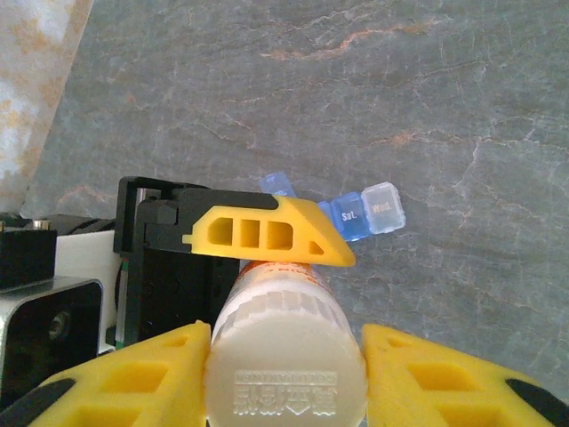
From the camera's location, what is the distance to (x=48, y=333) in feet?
0.322

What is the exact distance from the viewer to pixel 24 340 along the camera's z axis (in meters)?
0.090

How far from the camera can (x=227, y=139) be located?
0.400 meters

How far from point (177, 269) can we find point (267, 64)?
29.2 centimetres

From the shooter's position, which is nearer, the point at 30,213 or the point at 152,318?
the point at 152,318

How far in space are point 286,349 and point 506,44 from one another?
30.7 centimetres

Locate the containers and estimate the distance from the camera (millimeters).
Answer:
(360, 212), 297 millimeters

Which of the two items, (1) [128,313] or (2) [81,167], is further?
(2) [81,167]

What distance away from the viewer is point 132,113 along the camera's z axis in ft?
1.584

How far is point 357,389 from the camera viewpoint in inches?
3.23

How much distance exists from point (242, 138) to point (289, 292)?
31.7 centimetres

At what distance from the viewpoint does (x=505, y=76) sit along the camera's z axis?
10.73 inches

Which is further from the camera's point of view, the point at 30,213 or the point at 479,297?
the point at 30,213

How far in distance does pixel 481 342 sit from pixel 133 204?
0.883 ft

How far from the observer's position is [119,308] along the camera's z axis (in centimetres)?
15.3

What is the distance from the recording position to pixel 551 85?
0.258m

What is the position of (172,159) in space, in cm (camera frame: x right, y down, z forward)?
(-14.7, -6.5, 44.0)

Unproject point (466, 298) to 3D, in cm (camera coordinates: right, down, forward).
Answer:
(14.2, 7.0, 27.6)
